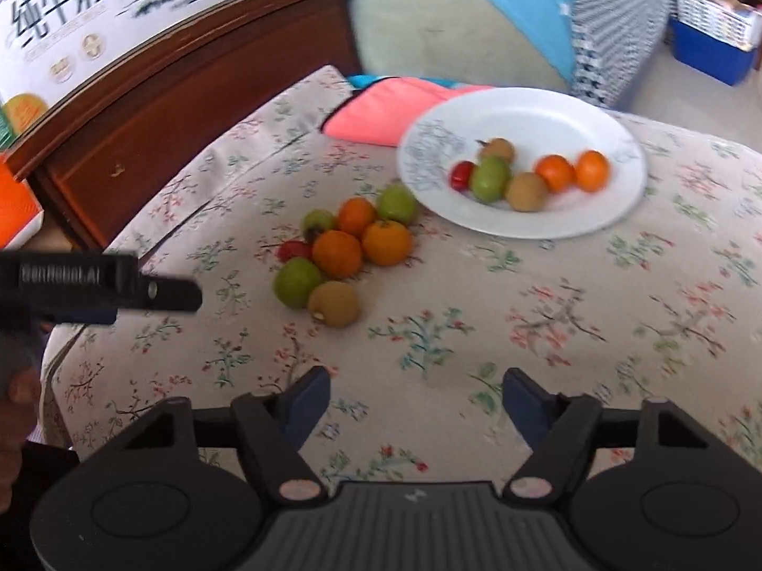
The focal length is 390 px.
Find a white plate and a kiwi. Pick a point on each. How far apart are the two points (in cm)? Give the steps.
White plate: pixel (541, 121), depth ≈ 33.5 cm
Kiwi: pixel (526, 195), depth ≈ 25.6 cm
Gap in the image plane ≈ 10.2 cm
Depth gap = 33.5 - 25.6 = 7.9 cm
Straight-line distance = sqrt(gap in the image plane^2 + depth gap^2) = sqrt(10.2^2 + 7.9^2) = 12.9 cm
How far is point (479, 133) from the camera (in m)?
0.335
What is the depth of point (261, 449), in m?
0.066
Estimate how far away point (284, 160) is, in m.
0.390
